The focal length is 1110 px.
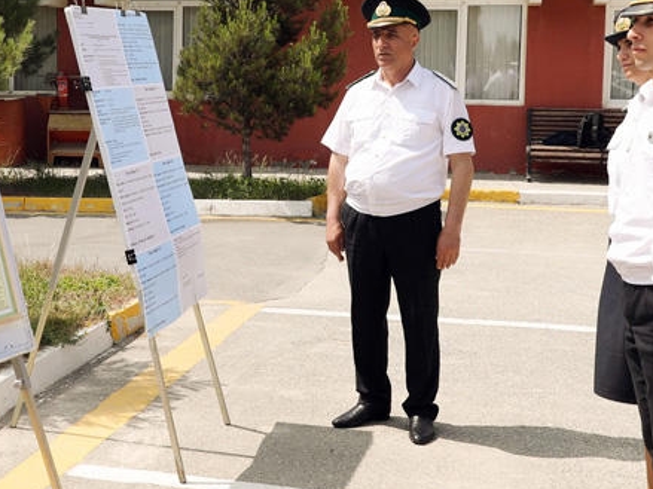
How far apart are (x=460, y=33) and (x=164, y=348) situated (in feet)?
36.0

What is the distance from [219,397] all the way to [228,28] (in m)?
8.57

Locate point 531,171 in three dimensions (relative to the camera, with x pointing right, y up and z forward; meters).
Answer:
(2.96, 1.08, 16.66)

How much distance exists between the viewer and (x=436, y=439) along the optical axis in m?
5.57

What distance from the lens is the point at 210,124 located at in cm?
1506

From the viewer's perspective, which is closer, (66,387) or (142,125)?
(142,125)

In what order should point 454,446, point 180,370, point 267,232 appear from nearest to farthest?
point 454,446, point 180,370, point 267,232

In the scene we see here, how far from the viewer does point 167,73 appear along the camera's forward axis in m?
17.7

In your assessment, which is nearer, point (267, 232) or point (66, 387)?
point (66, 387)

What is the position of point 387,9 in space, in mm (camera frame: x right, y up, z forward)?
(303, 1198, 5658)

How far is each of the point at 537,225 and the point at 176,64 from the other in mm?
6841

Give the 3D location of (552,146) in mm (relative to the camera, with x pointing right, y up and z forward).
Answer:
(3181, 1418, 16248)

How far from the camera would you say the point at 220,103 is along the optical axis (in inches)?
553

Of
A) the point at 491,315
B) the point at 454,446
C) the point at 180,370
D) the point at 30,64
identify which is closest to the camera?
the point at 454,446

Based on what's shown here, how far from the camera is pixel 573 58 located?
16659mm

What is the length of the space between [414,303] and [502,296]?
348cm

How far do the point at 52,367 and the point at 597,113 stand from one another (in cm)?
1171

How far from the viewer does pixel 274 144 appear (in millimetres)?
17076

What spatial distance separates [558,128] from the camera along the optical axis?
16574 millimetres

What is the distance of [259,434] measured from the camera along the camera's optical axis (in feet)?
18.2

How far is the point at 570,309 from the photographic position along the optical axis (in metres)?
8.52

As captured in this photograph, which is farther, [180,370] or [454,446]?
[180,370]

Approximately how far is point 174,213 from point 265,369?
1.78 meters
